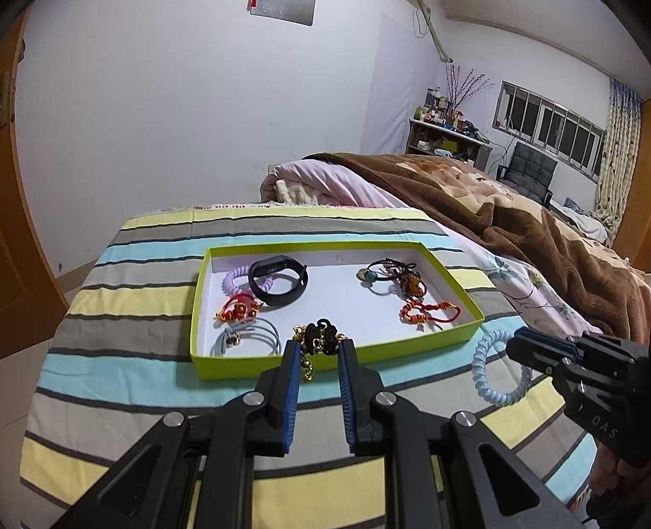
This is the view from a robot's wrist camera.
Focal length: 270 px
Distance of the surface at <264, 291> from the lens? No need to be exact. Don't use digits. Twenty-five centimetres
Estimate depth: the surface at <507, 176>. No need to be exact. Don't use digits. One hundred eighty-eight centimetres
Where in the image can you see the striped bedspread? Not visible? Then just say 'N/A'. <149, 413>
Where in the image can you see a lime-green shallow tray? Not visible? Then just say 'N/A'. <239, 368>
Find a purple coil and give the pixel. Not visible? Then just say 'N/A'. <230, 278>
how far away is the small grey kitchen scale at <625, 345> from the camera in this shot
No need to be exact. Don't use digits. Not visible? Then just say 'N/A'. N/A
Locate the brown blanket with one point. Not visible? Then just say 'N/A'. <514, 224>
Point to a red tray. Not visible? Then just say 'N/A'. N/A
